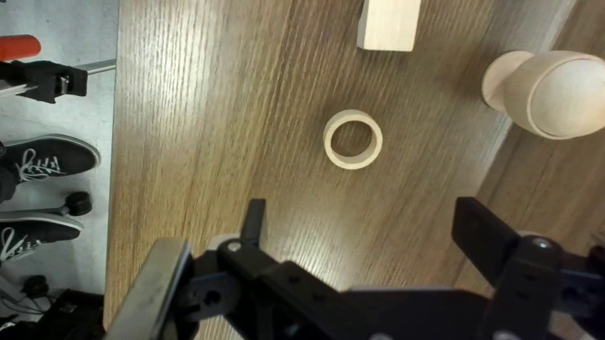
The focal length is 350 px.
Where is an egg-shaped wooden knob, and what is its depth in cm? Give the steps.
Location: (542, 88)
Endpoints: (543, 53), (543, 136)
Apparent size = 136 − 53 = 83 px
Real size ≈ 4.6 cm
Depth = focal length × real size ÷ apparent size = 350 × 4.6 ÷ 83 = 19.4 cm
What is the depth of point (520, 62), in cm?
21.9
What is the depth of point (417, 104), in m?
0.24
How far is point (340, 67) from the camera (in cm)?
23.5
